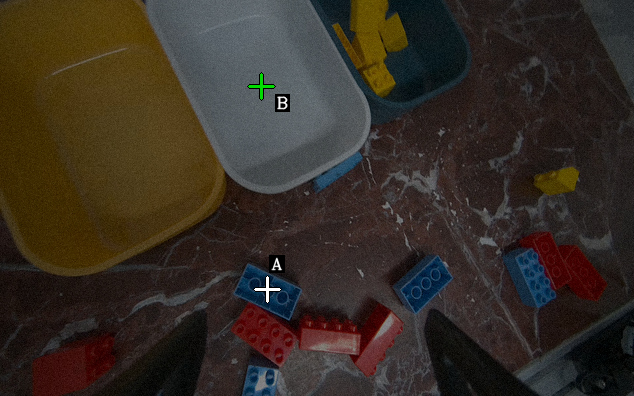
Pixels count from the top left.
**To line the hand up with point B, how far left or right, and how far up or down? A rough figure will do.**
left 67 millimetres; up 79 millimetres

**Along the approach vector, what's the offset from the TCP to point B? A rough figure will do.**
258 millimetres

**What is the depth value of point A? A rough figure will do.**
239 millimetres

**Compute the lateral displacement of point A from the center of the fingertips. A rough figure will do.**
left 49 millimetres

